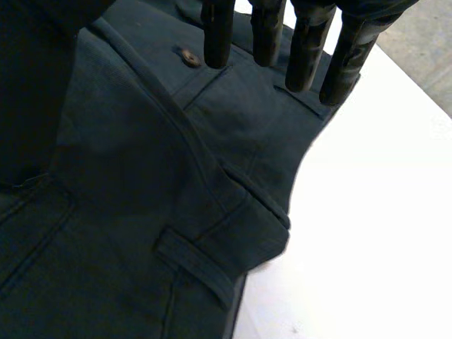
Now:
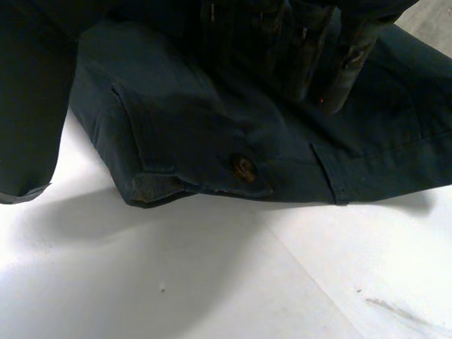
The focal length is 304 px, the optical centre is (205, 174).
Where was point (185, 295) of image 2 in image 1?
hidden
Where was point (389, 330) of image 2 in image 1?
out of view
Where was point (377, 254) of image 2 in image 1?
[336, 295]
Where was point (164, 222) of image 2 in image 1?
hidden
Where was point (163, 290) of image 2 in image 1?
hidden
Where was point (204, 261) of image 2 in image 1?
hidden
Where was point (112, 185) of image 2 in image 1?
hidden
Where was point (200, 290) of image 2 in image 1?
hidden
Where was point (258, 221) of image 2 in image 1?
hidden
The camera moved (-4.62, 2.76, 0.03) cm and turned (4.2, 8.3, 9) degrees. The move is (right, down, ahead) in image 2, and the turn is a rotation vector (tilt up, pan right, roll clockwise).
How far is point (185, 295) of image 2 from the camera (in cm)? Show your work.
In image 1: hidden, so can't triangulate
Depth ≈ 13.1 cm
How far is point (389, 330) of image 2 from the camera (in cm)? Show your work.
In image 1: out of view, so can't triangulate
Depth ≈ 16.0 cm
